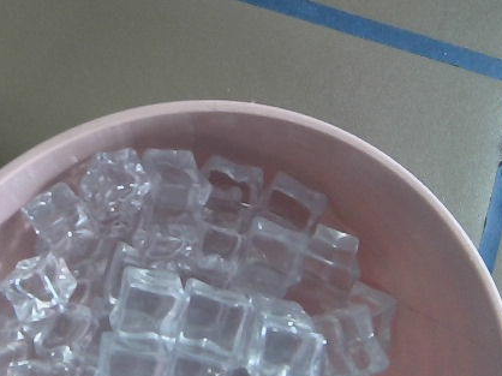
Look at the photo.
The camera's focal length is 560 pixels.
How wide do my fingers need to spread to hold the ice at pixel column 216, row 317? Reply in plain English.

My estimate is 2.4 cm.

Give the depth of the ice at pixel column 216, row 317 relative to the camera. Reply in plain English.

Close to 20.6 cm.

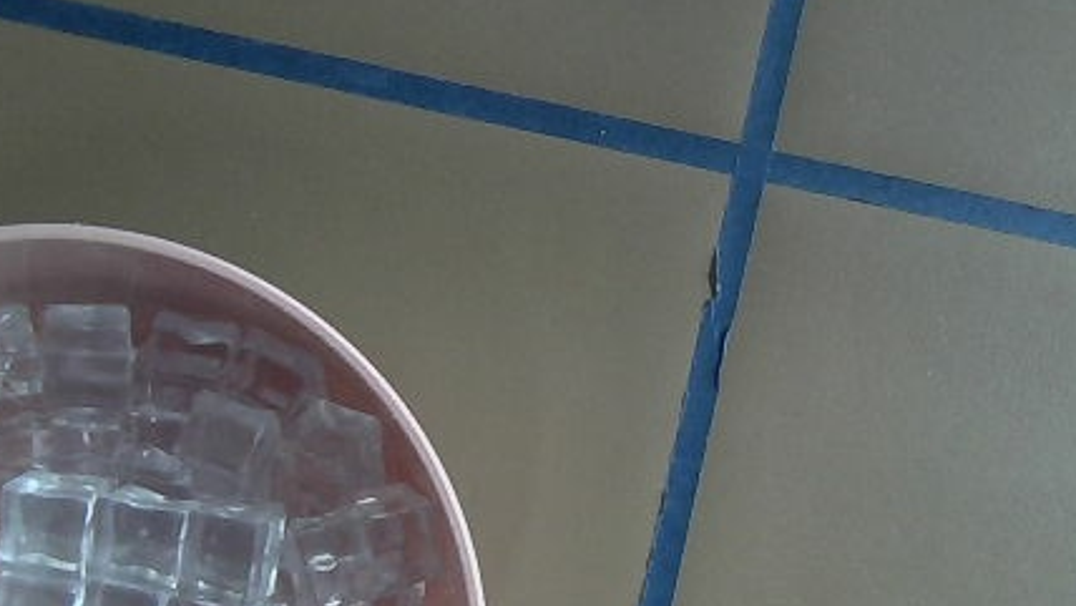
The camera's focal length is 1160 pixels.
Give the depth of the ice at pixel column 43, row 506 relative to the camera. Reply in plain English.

Close to 30.7 cm.

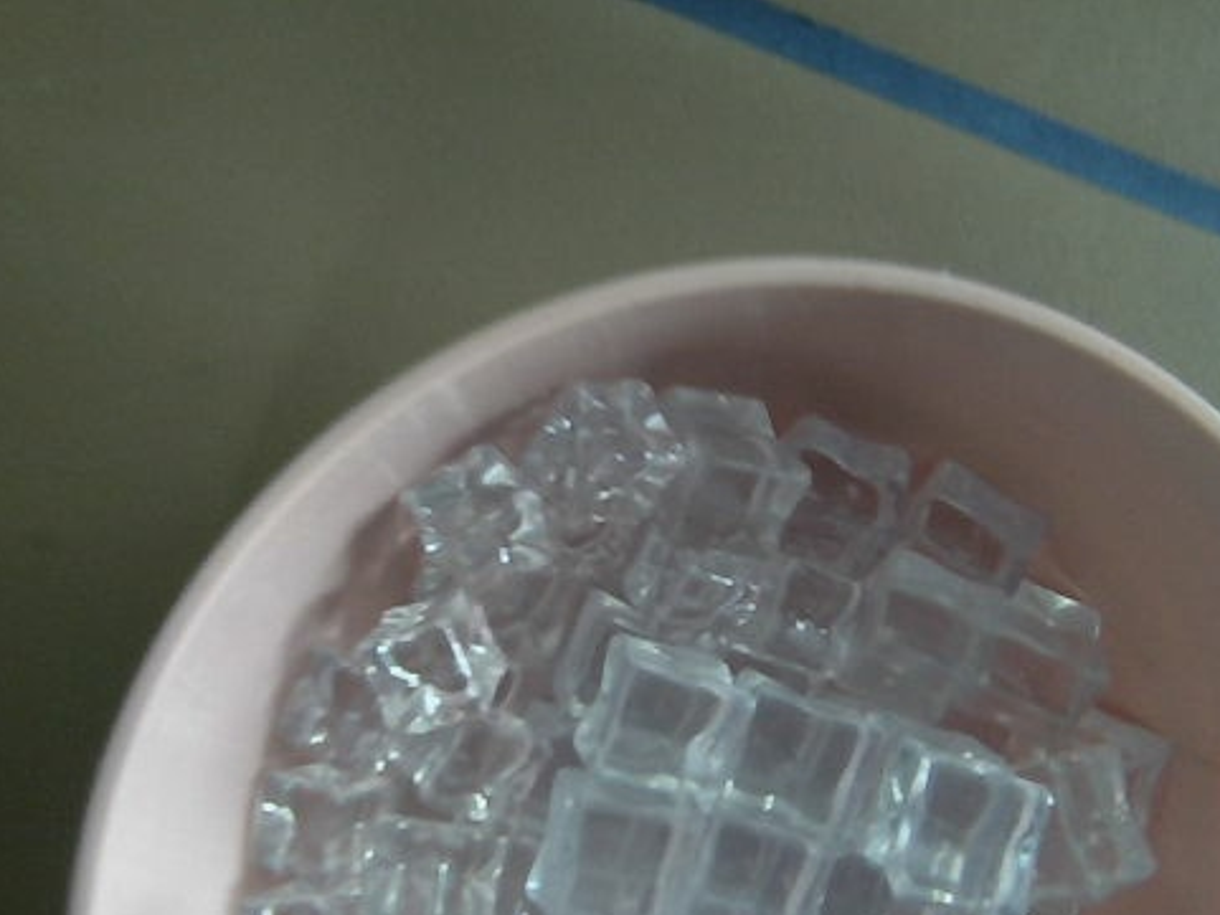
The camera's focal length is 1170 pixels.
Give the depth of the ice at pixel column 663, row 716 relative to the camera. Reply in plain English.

Close to 20.3 cm.

